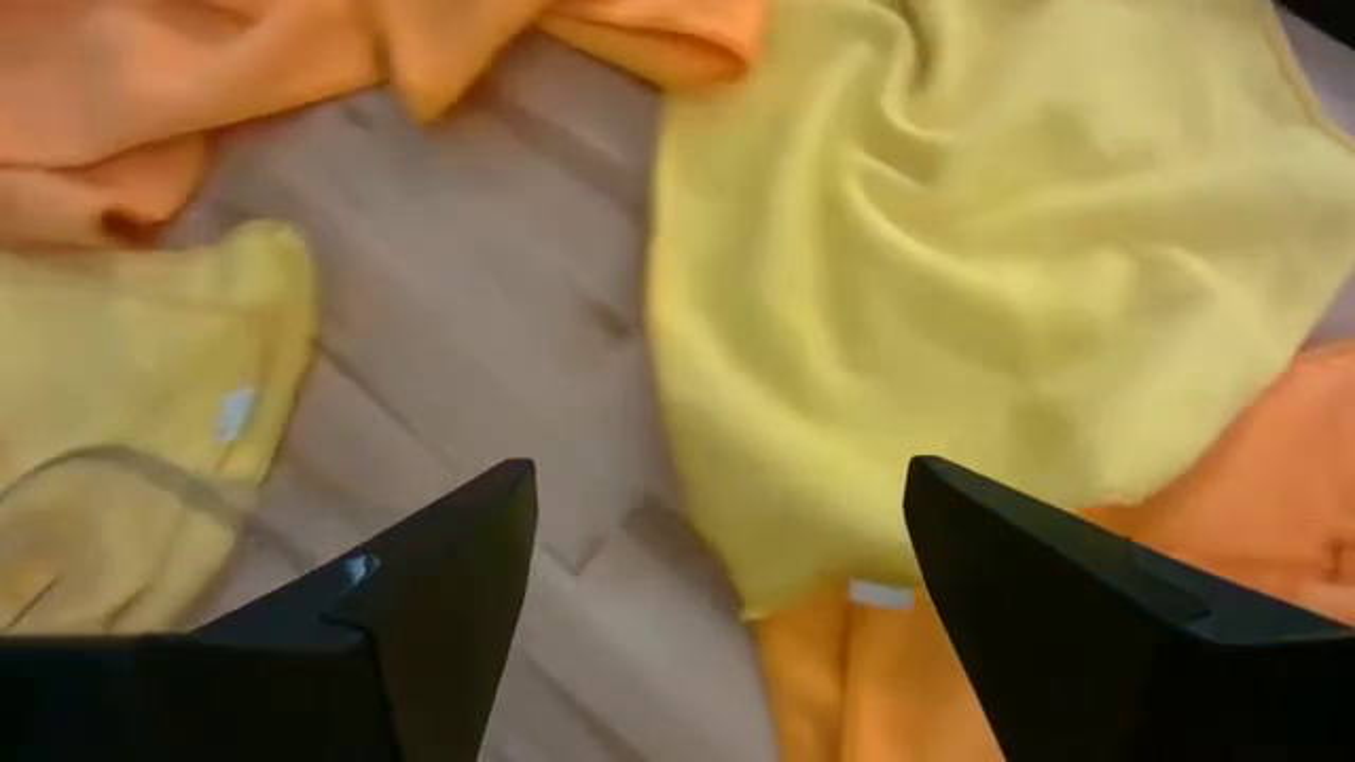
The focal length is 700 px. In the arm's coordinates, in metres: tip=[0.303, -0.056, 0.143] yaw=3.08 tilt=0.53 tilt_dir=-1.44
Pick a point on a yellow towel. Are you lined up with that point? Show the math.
Yellow towel: pixel (996, 278)
Spot straight below the gripper: (749, 495)
Error right in the picture: about 0.097 m
Error up in the picture: about 0.083 m
Picture right, in the arm's axes = (cos(yaw), sin(yaw)) = (cos(3.08), sin(3.08)) = (-0.998, 0.062)
Picture up, in the arm's axes = (-sin(yaw), cos(yaw)) = (-0.062, -0.998)
Move = error right * picture right + error up * picture up = 0.097 * (-0.998, 0.062) + 0.083 * (-0.062, -0.998) = (-0.102, -0.077) m
New position = tip + move = (0.303, -0.056) + (-0.102, -0.077) = (0.201, -0.133) m
Length of the move = sqrt((-0.102)^2 + (-0.077)^2) = 0.128 m
Lined up (within 0.02 m)? 0.128 >= 0.02, so no
